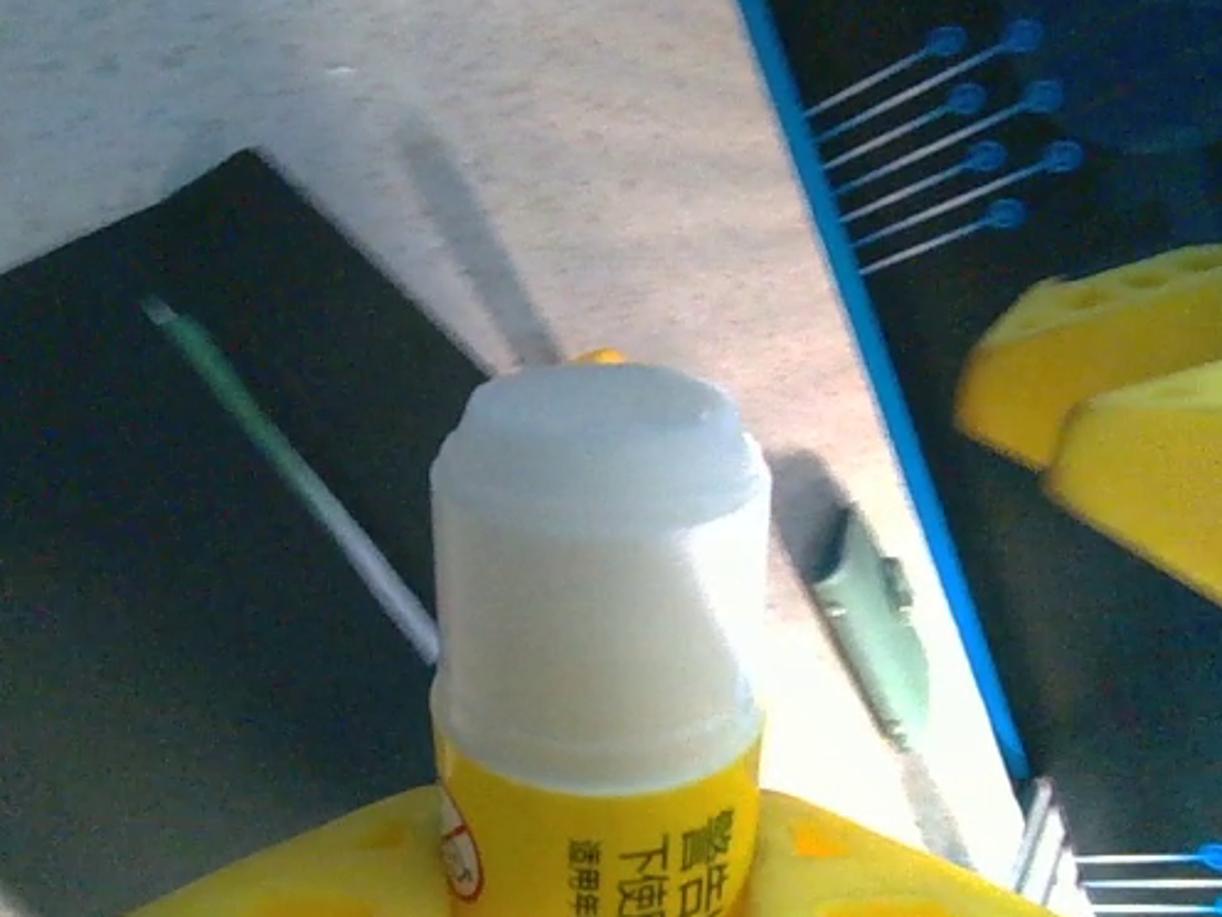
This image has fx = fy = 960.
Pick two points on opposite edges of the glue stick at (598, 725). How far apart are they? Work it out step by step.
True size ≈ 2.3 cm
Edge pixels: (434, 725), (762, 725)
Apparent size = 762 - 434 = 328 px
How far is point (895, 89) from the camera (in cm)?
60.3
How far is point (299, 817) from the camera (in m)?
0.23
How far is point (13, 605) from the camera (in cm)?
19.2
